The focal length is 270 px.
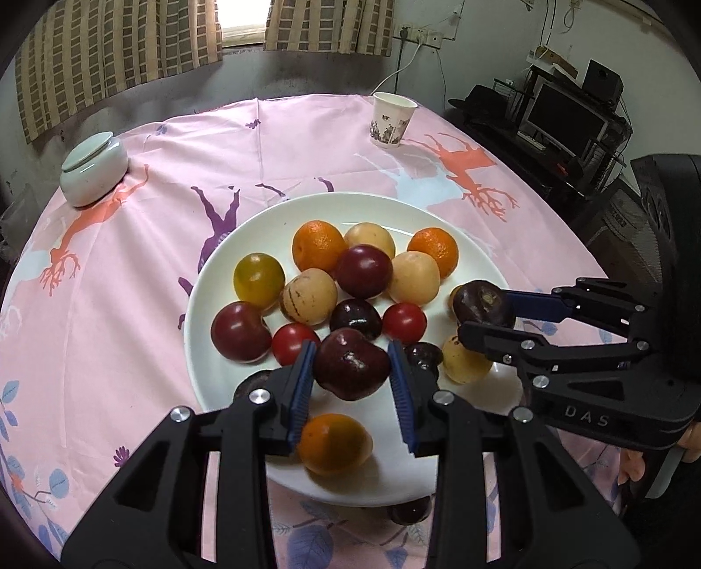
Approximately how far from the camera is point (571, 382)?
70mm

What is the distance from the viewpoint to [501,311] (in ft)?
0.481

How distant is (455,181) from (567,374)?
0.331 m

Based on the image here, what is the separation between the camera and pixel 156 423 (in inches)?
5.30

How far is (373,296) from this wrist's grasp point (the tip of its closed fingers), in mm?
68

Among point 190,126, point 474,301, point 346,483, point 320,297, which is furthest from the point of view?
point 190,126

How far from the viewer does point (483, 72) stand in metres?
0.943

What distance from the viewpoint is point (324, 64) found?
2.630ft

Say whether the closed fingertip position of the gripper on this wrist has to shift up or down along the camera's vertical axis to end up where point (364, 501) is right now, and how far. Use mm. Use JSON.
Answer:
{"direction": "down", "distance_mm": 83}

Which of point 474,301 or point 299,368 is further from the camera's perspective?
point 474,301

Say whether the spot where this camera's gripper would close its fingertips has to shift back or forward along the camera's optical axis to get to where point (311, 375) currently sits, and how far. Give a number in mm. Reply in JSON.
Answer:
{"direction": "back", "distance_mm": 25}

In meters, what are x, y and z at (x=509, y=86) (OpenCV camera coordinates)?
(0.795, -0.957, 0.906)

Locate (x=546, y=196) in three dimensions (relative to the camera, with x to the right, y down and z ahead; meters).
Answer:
(0.717, -0.298, 0.761)

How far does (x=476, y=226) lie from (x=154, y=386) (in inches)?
14.40

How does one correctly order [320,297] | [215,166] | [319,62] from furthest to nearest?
1. [319,62]
2. [215,166]
3. [320,297]

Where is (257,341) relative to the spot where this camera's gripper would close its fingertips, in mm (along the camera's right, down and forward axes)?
(-57, 4, 26)

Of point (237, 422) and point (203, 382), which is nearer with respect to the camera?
point (237, 422)

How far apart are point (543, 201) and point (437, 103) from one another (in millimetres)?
1003

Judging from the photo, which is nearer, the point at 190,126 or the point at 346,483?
the point at 346,483

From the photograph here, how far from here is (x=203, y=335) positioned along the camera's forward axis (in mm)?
158

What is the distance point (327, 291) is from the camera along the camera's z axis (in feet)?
0.575

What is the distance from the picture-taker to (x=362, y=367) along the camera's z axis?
99 millimetres

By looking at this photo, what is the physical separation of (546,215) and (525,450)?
423mm

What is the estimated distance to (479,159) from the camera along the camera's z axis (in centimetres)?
39.9

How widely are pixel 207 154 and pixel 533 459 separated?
0.463 metres

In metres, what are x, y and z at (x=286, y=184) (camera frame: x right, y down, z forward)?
(-0.077, -0.113, 0.307)

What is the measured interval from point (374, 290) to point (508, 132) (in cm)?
110.9
